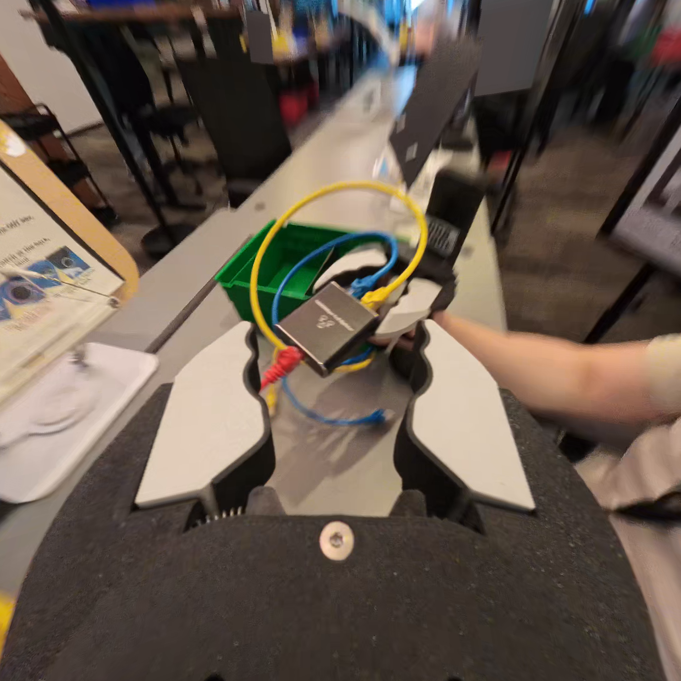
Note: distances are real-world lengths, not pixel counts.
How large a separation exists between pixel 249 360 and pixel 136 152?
398.8 cm

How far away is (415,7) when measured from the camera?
2443mm

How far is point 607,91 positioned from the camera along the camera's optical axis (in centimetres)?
329.2

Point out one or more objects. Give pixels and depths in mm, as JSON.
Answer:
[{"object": "red-booted plug", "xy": [283, 363], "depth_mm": 200}, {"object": "grey table", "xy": [331, 460], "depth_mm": 364}, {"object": "switch", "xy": [328, 324], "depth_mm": 202}]

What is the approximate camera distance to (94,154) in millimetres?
3405

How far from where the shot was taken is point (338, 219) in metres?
0.82

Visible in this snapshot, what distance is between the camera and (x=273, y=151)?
1.36m

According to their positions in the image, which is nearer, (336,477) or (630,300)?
(336,477)

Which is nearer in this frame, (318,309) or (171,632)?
(171,632)

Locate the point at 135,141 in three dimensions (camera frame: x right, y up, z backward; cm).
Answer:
(-204.4, 198.3, -285.1)

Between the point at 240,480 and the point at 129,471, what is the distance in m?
0.02

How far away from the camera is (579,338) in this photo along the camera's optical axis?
4.717ft

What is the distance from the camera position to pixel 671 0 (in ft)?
8.42

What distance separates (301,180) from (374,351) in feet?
2.73

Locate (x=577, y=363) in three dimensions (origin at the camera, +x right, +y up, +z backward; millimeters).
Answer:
(309, -30, -371)

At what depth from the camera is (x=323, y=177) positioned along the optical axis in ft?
3.38

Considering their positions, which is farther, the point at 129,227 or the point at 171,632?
the point at 129,227

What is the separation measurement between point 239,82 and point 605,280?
7.285 ft
